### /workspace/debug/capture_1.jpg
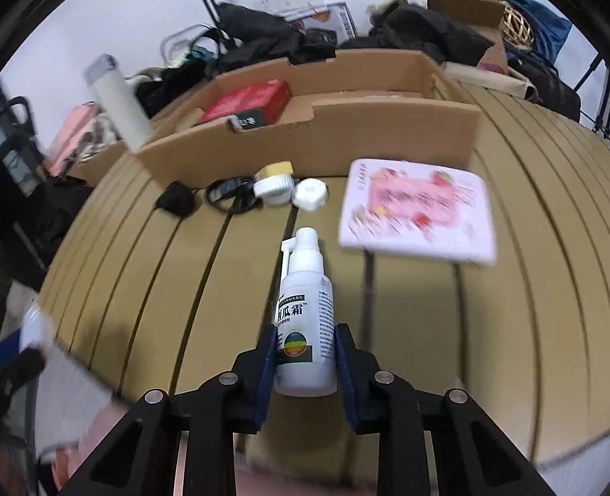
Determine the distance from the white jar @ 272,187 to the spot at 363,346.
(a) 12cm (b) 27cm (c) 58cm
a
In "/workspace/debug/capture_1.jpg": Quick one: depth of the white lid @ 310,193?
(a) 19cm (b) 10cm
a
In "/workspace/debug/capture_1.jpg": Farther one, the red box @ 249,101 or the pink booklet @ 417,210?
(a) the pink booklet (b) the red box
b
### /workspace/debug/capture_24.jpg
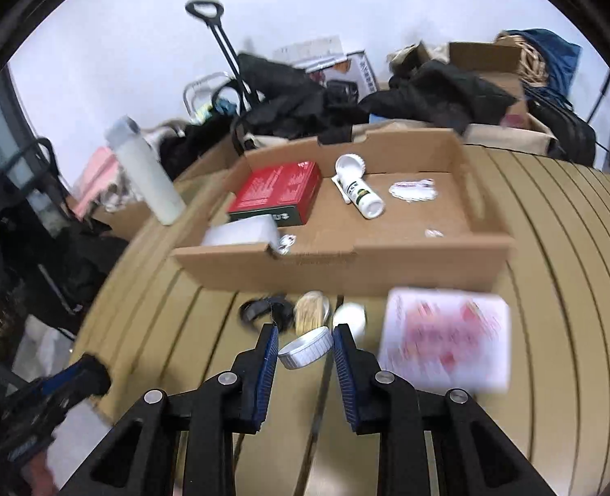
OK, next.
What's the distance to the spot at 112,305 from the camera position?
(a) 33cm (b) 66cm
a
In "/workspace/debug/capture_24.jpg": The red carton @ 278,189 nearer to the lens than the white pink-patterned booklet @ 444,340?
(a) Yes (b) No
b
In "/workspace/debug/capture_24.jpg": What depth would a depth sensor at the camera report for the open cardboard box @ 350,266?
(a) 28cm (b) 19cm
b
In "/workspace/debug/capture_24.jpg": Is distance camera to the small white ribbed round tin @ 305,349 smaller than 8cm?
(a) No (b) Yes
a
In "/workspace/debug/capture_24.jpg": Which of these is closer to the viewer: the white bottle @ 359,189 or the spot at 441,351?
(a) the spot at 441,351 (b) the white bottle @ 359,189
a
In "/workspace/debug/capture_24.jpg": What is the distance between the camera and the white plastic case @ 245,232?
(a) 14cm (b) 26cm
b
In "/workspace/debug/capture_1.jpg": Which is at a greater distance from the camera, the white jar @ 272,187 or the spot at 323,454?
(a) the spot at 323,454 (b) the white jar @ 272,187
b
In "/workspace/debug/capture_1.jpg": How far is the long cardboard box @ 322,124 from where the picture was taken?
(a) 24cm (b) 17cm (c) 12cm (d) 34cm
b
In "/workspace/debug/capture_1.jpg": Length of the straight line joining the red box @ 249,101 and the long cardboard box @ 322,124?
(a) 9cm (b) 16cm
b
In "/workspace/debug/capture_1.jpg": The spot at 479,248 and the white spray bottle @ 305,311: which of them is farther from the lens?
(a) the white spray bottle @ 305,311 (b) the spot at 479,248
b
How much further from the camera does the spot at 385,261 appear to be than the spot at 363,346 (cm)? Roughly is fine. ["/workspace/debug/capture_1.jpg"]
3cm
